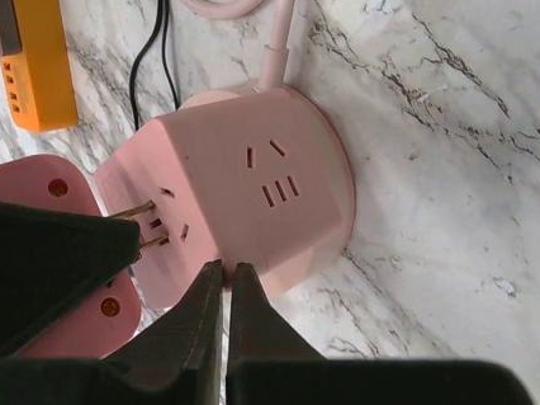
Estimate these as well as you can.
What is the distance between pixel (500, 197) and pixel (288, 75), measured point to point in meters? Answer: 0.103
Which one is closer up, pixel (500, 197) or pixel (529, 3)? Answer: pixel (529, 3)
Say which is more distant from the camera: pixel (486, 133) or pixel (18, 221). Answer: pixel (486, 133)
Give me the depth of pixel (288, 75). Answer in meters. Answer: 0.223
Depth check: which is nearer the camera, pixel (34, 14) or pixel (418, 155)? Answer: pixel (418, 155)
Pixel (34, 14) to pixel (18, 221), how far in meters? Answer: 0.258
